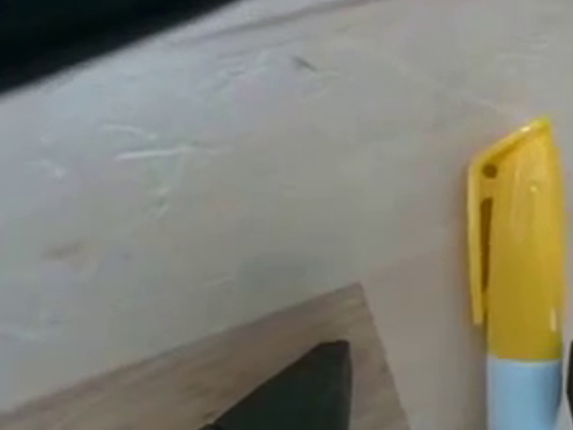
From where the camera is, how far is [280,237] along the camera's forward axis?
86mm

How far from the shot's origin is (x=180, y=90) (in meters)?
0.082

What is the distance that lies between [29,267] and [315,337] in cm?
3.5

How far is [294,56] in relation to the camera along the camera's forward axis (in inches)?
3.22

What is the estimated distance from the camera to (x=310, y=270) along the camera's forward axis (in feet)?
0.282

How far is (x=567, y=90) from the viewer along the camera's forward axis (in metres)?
0.084

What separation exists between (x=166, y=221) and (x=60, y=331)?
1.8 cm

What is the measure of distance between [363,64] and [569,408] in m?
0.059

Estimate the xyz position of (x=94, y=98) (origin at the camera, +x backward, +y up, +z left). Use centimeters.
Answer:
(-8.2, 1.3, 2.1)

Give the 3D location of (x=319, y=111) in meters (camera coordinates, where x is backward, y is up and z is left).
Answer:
(-0.084, 0.013, -0.004)

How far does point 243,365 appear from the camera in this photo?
8.7cm

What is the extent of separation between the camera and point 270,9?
0.268 ft

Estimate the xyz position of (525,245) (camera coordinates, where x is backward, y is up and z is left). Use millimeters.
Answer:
(-78, -4, -29)

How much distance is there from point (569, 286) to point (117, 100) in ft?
0.203

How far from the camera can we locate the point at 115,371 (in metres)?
0.086

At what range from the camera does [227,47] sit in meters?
0.081

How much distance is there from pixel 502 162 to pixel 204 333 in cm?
4.4

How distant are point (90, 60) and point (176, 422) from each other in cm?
4.5
